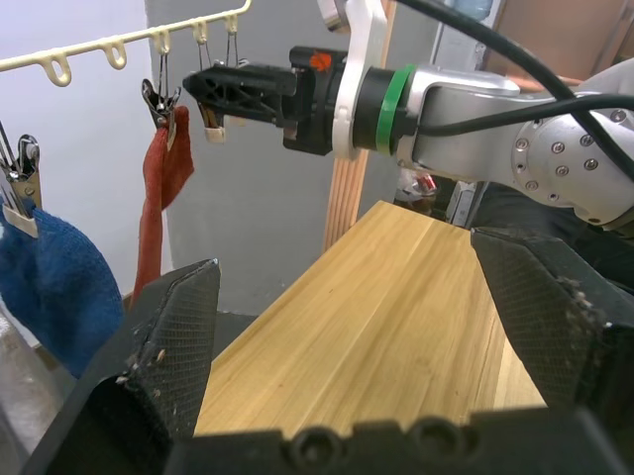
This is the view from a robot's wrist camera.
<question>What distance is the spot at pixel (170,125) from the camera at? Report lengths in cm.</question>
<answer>22.9</answer>
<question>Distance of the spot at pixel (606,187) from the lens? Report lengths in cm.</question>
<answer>18.1</answer>
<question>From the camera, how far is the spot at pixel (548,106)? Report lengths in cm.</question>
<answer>16.3</answer>
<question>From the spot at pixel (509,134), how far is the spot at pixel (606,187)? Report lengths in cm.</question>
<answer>5.0</answer>
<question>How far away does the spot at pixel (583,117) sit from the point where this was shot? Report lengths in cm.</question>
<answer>16.2</answer>
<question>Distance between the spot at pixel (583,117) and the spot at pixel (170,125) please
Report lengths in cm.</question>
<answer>20.8</answer>
